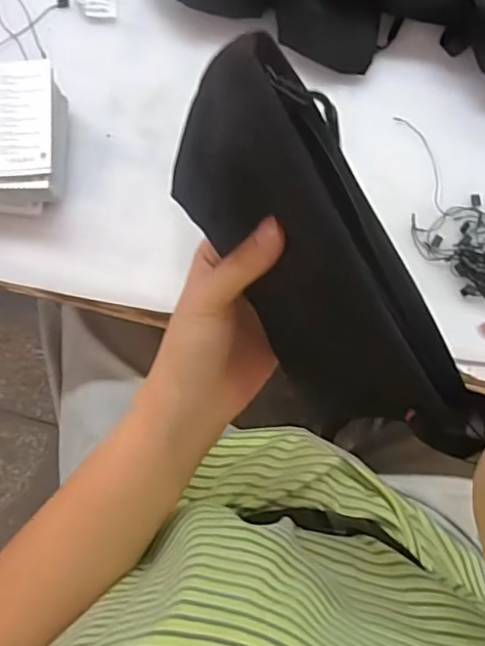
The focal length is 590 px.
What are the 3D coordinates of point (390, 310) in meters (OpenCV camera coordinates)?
(0.064, -0.006, 0.252)

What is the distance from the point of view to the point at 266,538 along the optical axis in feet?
1.05

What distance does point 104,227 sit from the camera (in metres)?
0.49

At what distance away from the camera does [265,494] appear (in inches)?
16.87

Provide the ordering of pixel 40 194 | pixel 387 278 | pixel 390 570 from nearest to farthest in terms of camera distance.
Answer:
pixel 387 278, pixel 390 570, pixel 40 194

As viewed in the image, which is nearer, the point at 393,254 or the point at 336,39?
the point at 393,254

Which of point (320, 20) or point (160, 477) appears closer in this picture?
point (160, 477)

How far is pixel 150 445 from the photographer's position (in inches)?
12.52

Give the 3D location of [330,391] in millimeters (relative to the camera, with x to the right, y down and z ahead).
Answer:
(43, 33, 290)

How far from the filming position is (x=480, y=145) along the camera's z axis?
49.3 centimetres

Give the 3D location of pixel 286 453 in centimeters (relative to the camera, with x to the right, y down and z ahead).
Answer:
(3.4, 9.8, 45.6)

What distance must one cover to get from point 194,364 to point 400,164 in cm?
29.8

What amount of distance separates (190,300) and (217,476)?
0.637ft

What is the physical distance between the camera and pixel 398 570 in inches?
14.23

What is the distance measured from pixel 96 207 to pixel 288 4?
237 millimetres

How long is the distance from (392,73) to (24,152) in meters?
0.32

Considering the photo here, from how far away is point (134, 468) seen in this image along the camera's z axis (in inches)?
12.84

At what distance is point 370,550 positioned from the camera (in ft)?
1.23

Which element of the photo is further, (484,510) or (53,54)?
(53,54)

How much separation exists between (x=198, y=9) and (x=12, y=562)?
1.455 feet

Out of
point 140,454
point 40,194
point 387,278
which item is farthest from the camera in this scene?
point 40,194

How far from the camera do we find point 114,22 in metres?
0.51

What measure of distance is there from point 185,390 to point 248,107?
0.498 ft
